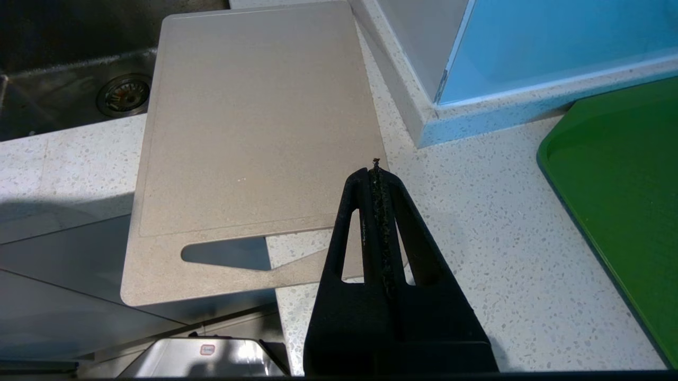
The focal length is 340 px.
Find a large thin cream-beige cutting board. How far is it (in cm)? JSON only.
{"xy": [262, 134], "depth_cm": 35.4}
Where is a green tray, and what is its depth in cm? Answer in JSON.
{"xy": [608, 150], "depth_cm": 34.1}
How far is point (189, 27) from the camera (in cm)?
43.5
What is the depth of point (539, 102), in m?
0.329
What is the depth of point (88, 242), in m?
0.401
